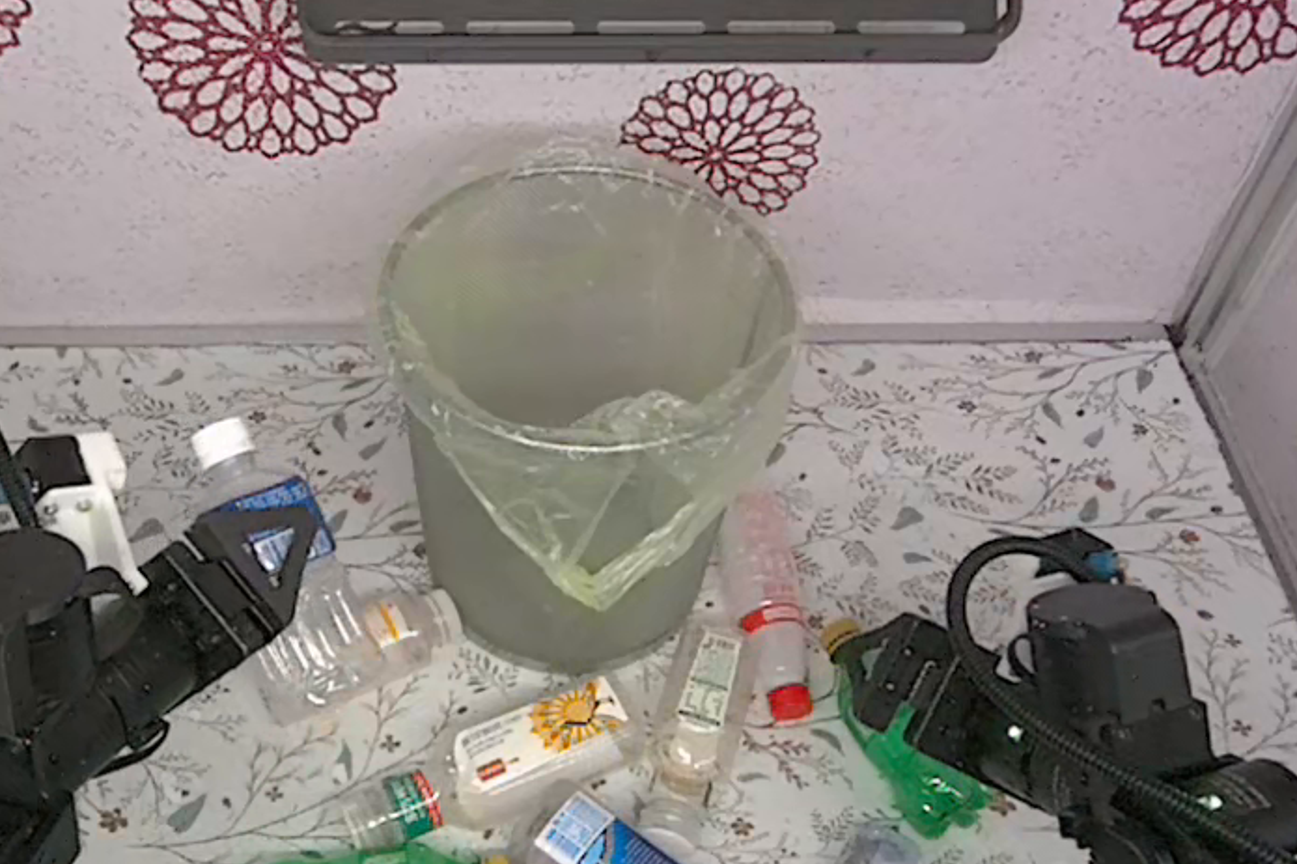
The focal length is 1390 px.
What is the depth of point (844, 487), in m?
1.133
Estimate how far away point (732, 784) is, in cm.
96.3
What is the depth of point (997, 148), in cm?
114.4
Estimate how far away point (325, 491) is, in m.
1.126
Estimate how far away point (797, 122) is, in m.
1.128
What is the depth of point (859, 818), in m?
0.948
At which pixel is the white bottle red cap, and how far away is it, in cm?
(760, 555), 102.0 cm
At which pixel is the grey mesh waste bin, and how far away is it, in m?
(590, 390), 0.809 m
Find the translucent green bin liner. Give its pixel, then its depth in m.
(558, 321), 0.972 m
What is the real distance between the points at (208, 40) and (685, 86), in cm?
37.4
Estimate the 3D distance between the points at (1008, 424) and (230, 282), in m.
0.682
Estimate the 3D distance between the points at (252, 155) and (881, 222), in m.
0.540
